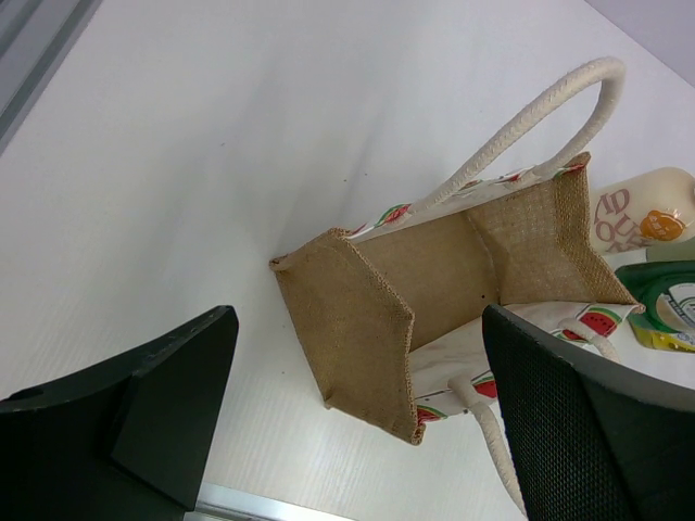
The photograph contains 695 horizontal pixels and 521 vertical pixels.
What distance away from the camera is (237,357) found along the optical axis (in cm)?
34.8

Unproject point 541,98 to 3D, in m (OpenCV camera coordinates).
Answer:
(0.082, -0.071, 0.184)

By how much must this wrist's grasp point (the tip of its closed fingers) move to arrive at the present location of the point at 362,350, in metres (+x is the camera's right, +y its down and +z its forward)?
(0.005, 0.037, 0.118)

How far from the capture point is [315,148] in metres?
0.402

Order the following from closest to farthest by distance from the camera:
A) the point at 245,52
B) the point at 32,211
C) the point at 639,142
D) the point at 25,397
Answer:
1. the point at 25,397
2. the point at 32,211
3. the point at 245,52
4. the point at 639,142

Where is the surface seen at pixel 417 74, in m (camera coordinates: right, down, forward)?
(0.070, -0.204, 0.459)

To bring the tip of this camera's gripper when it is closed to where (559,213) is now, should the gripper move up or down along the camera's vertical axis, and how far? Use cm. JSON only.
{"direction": "up", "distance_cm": 5.7}

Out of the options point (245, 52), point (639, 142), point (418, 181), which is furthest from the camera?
point (639, 142)

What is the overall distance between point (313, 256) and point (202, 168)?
0.493 ft

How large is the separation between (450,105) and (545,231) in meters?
0.200

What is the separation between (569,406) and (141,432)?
8.9 cm

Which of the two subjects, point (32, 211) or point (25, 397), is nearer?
point (25, 397)

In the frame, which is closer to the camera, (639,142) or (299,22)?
(299,22)

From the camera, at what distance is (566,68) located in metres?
0.548

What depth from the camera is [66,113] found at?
1.083 feet

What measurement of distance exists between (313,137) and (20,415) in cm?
37.1

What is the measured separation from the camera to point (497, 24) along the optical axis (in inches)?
20.24

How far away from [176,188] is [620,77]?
1.031 feet

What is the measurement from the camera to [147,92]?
35.4cm

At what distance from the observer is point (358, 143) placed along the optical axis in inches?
16.54

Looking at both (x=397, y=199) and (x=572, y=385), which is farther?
(x=397, y=199)

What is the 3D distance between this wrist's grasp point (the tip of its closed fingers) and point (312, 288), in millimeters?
161

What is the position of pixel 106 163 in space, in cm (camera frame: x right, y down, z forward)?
(-19.6, -7.8, 33.5)

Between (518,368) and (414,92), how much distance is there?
0.402 m

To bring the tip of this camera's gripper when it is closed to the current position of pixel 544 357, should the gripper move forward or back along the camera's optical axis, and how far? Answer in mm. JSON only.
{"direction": "back", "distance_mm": 54}

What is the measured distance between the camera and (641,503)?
0.065 meters

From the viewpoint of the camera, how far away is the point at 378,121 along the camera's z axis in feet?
1.421
